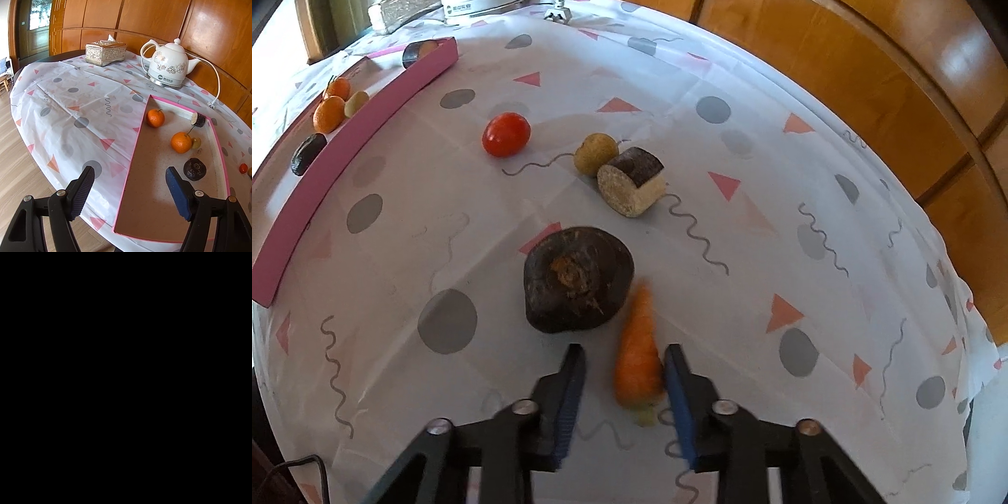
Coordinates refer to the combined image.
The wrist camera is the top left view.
Give me the depth of the dark round fruit at column 194, row 169.
Options: 8.4 cm | 35.0 cm | 17.2 cm
Answer: 17.2 cm
depth from camera for the small yellowish fruit at column 196, row 143
Options: 37.0 cm | 22.1 cm
Answer: 22.1 cm
depth of the white kettle at column 168, row 68
Options: 26.5 cm | 38.2 cm
Answer: 38.2 cm
The spot at column 88, row 63 and the spot at column 174, row 79: which of them is farther from the lens?
Options: the spot at column 174, row 79 | the spot at column 88, row 63
Answer: the spot at column 88, row 63
